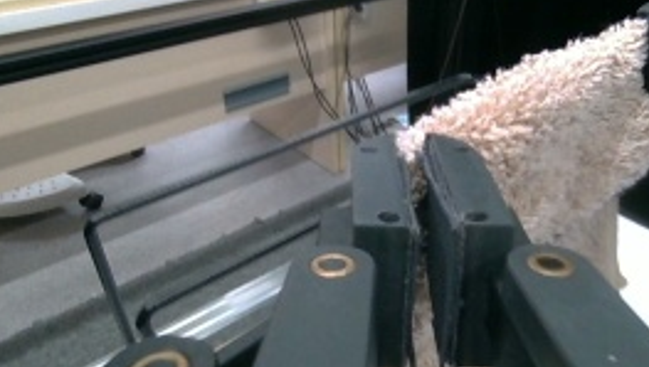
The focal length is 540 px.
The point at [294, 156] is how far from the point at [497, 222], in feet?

about 6.1 feet

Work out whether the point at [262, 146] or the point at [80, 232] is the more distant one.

the point at [262, 146]

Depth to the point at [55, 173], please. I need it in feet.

about 4.2 feet

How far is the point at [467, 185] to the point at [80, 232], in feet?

about 5.6 feet

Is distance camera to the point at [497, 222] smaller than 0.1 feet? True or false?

false

